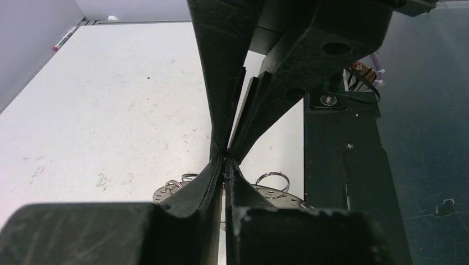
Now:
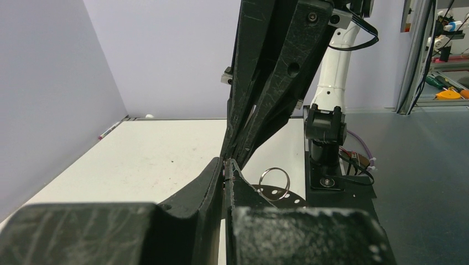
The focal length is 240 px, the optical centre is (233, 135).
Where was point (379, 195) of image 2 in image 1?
[384, 113]
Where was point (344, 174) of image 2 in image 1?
[347, 90]
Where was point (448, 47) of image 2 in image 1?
out of view
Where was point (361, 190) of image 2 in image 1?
[365, 108]
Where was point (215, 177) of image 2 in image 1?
on the gripper
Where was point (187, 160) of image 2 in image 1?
[166, 75]
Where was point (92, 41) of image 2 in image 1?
out of view
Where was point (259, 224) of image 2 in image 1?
on the gripper
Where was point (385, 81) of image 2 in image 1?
out of view
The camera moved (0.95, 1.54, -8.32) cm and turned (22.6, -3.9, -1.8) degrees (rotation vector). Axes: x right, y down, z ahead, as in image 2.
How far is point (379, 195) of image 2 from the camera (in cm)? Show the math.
Same point in image 1: (384, 113)
Lens distortion: small
Corrected for the turn = (384, 113) rotated by (-22.6, 3.9, 1.8) degrees = (415, 217)
Parallax in x = 415 - 379 = 36 px
Pixels from centre = 415 - 233 = 182 px
Depth = (focal length · move right - pixels from centre · move ahead) / parallax = (240 · 0.95 - 182 · (-8.32)) / 36 = (228 - (-1514.24)) / 36 = 1742.24 / 36 = 48.4 cm
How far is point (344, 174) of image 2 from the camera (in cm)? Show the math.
Same point in image 1: (347, 90)
Lens distortion: small
Corrected for the turn = (347, 90) rotated by (-22.6, 3.9, 1.8) degrees = (369, 190)
Parallax in x = 369 - 344 = 25 px
Pixels from centre = 369 - 233 = 136 px
Depth = (focal length · move right - pixels from centre · move ahead) / parallax = (240 · 0.95 - 136 · (-8.32)) / 25 = (228 - (-1131.52)) / 25 = 1359.52 / 25 = 54.4 cm
